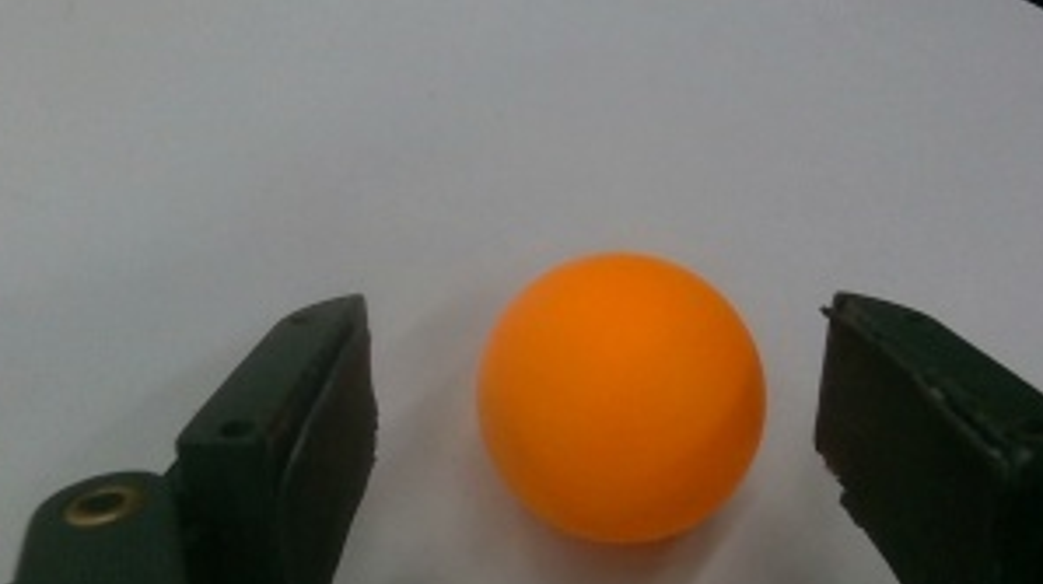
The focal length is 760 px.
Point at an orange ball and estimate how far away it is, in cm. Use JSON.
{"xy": [621, 396], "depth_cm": 9.2}
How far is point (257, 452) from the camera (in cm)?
6.3
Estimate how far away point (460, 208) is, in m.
0.153
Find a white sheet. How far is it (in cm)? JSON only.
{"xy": [131, 145], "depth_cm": 15.2}
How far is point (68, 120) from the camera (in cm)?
15.3
